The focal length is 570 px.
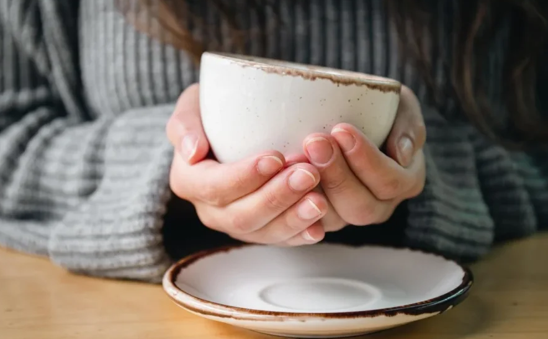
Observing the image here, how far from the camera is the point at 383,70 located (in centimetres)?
64

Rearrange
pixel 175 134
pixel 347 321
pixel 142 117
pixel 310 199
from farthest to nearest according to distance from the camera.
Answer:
1. pixel 142 117
2. pixel 175 134
3. pixel 310 199
4. pixel 347 321

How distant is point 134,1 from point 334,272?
1.28 feet

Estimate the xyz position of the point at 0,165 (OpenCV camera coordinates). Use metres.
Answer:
(-0.29, 0.00, 0.62)

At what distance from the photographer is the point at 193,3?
638 mm

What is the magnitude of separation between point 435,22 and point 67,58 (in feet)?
1.43

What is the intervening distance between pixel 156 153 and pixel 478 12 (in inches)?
14.3

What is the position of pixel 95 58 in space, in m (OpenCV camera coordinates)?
(-0.21, -0.13, 0.68)

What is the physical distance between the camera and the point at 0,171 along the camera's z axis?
0.62 metres

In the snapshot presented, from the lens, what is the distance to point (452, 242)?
52 centimetres

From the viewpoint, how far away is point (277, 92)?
1.13ft

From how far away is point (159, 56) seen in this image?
2.10ft

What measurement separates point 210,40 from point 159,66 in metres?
0.06

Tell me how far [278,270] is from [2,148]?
0.36 metres

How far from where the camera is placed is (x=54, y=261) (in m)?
0.52

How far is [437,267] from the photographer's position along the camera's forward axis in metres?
0.43

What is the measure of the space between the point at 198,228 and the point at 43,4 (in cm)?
33

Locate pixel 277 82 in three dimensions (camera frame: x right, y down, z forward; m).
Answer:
(0.00, -0.05, 0.34)

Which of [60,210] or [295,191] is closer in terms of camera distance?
[295,191]

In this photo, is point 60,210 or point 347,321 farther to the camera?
point 60,210

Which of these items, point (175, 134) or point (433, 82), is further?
point (433, 82)

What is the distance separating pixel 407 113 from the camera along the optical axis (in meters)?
0.43

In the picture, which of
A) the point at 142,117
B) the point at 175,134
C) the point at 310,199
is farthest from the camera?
the point at 142,117
